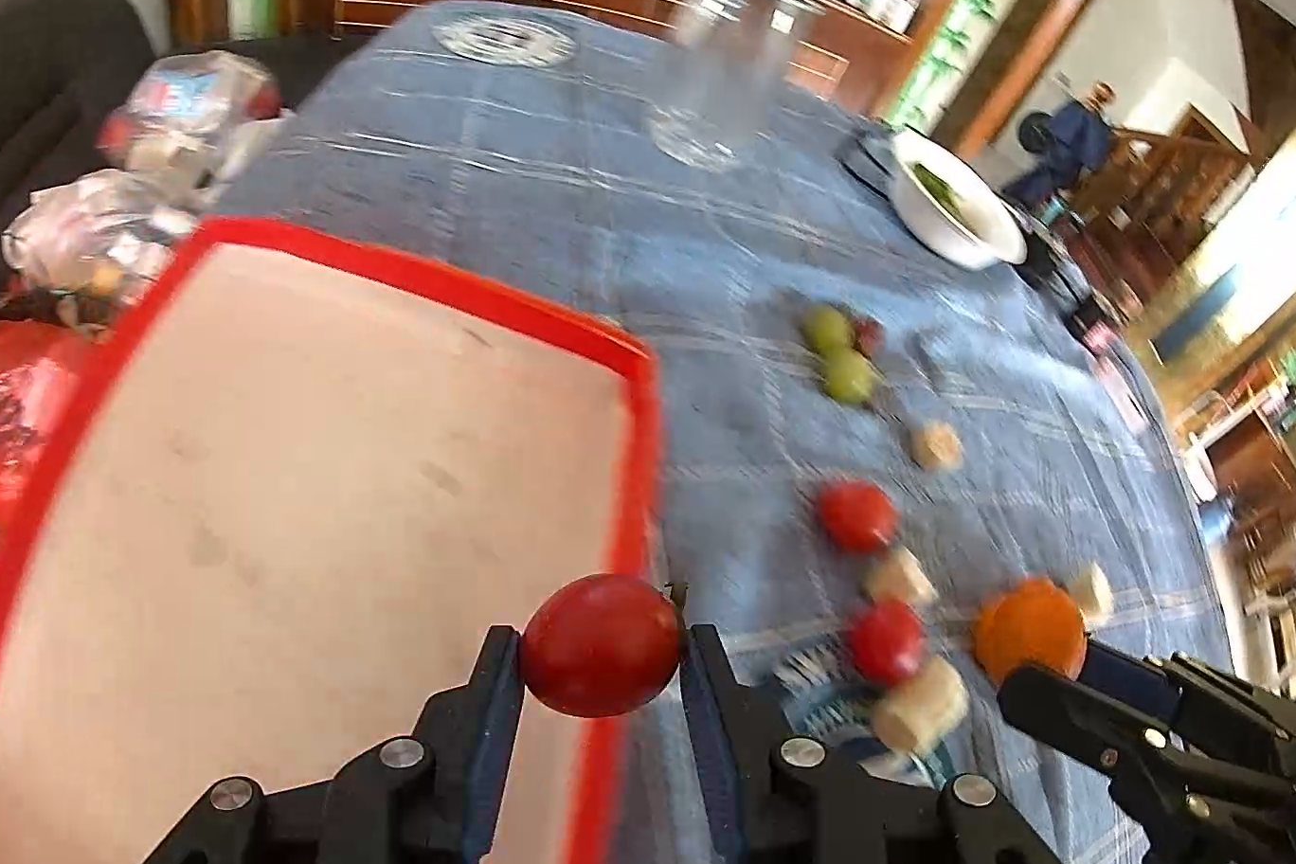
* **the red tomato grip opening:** 3 centimetres.
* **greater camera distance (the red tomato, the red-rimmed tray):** The red-rimmed tray.
